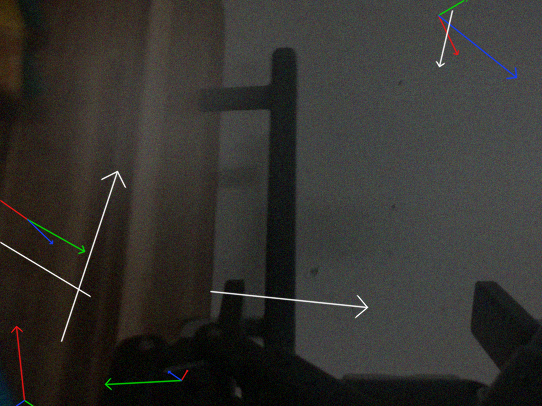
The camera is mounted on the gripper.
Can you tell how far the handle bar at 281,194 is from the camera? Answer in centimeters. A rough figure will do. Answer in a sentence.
Relative to the camera, the handle bar at 281,194 sits at a depth of 25 centimetres.
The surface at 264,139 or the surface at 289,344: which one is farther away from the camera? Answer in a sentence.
Of the surface at 264,139 and the surface at 289,344, the more remote from the camera is the surface at 264,139.
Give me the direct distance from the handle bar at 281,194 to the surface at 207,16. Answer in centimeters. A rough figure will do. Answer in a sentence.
Taking depth into account, the handle bar at 281,194 and the surface at 207,16 are 13 centimetres apart.
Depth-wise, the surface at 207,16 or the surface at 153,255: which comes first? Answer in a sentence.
Looking at the surface at 207,16 and the surface at 153,255, the camera sits closer to the surface at 153,255.
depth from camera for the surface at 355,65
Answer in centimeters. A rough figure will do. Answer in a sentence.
Seen from the camera, the surface at 355,65 lies at a depth of 37 centimetres.
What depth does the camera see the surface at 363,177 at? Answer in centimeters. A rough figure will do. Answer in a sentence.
The surface at 363,177 lies at roughly 34 centimetres from the camera.
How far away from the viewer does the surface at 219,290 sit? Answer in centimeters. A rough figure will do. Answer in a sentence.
Looking through the camera, the surface at 219,290 is about 33 centimetres away.
